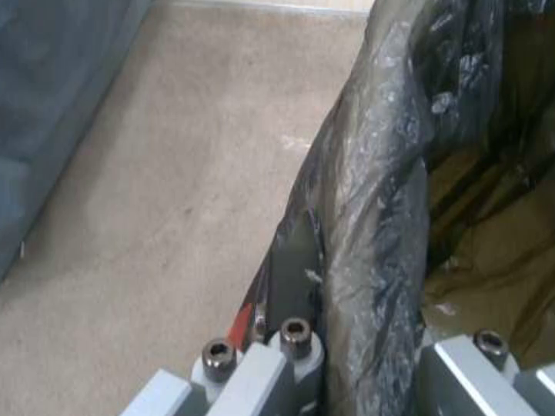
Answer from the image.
Point column 19, row 362 appears at a camera distance of 0.513 meters.
Of point column 108, row 188 and point column 116, row 298, the one nearer the lens is point column 116, row 298.
As the crow flies, point column 116, row 298 to point column 236, row 1 is 0.724 meters.
The 3D distance between point column 201, row 28 and point column 28, row 374 comes to 0.732 meters.
In this image, the depth of point column 28, row 374 is roughly 0.504 meters.
Along the camera's viewing axis, point column 236, row 1 is 1.047 meters out.
Measured from the camera, point column 229, row 9 is 1.043 meters away.
